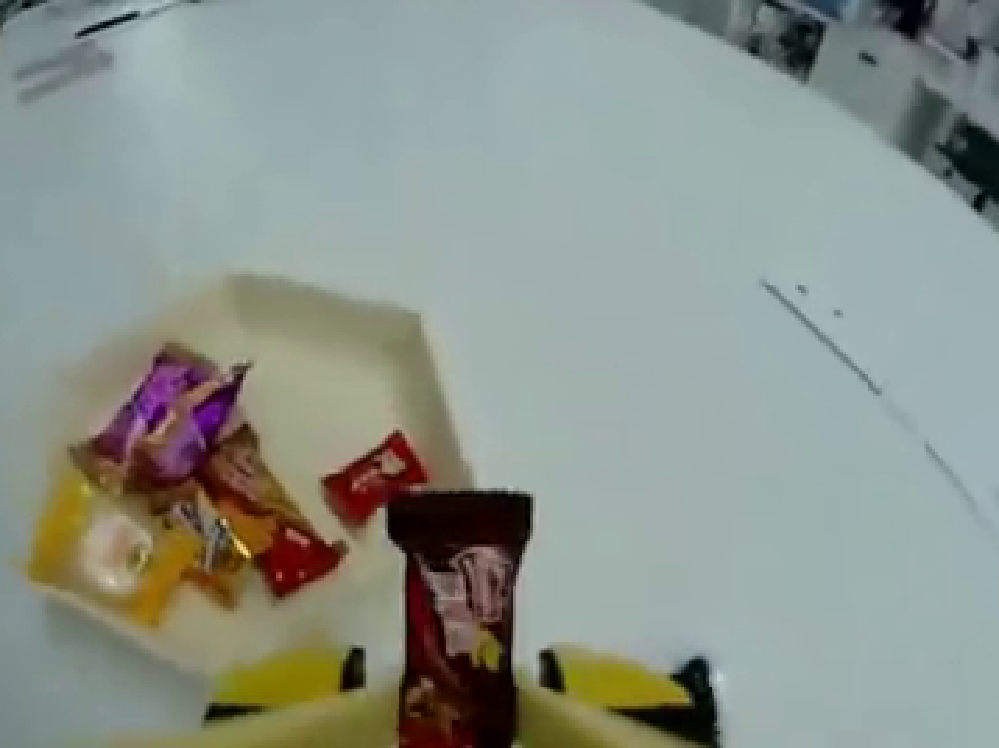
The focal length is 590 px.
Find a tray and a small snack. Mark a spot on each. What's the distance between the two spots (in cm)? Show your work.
Tray: at (344, 375), depth ≈ 30.5 cm
Small snack: at (389, 470), depth ≈ 25.5 cm
Difference across the image ≈ 5.2 cm
Depth difference = 30.5 - 25.5 = 5.0 cm
Distance = √(difference across the image² + depth difference²) = √(5.2² + 5.0²) = 7.2 cm
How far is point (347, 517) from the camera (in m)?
0.25
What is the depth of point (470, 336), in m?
0.34
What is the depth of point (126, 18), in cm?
73.7
